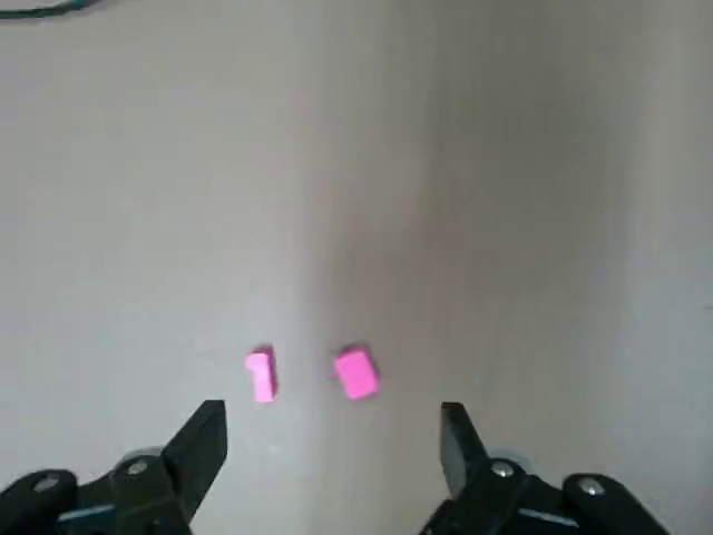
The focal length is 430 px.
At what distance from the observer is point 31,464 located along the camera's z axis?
339 mm

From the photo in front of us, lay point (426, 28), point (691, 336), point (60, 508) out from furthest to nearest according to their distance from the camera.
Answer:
point (691, 336)
point (426, 28)
point (60, 508)

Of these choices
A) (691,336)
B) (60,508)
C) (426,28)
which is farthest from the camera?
(691,336)

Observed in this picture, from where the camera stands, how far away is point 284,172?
314 millimetres

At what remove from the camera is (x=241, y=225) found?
319mm

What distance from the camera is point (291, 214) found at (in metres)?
0.32

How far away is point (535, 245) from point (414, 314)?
0.334ft

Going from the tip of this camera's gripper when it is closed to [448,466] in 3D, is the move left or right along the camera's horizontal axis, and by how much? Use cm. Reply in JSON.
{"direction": "right", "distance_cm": 3.5}

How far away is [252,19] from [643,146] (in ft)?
0.96

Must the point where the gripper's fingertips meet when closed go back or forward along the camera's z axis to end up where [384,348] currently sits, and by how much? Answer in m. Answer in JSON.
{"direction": "forward", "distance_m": 0.171}

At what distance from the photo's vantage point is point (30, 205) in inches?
12.49

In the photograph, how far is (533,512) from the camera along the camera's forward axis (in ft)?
0.30

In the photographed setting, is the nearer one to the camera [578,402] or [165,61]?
[165,61]

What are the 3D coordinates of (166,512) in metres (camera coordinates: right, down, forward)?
(-0.035, 0.044, 0.079)

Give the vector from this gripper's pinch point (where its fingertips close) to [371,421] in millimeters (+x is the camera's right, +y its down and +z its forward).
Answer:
(18, 63, 176)

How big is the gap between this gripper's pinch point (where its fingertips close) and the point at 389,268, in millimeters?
176

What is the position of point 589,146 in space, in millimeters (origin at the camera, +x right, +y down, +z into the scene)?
(166, -91, 309)

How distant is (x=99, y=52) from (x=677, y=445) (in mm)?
520

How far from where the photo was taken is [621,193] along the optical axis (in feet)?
1.02

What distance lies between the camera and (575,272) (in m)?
0.32

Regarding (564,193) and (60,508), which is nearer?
(60,508)

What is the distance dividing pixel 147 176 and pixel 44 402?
0.20m

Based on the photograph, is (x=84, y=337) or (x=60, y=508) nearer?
(x=60, y=508)

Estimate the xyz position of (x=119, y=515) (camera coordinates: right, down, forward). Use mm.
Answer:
(-44, 45, 79)

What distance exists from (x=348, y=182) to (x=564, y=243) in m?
0.17

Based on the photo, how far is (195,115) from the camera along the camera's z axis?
31.0 centimetres

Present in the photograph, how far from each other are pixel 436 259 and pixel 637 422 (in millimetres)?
202
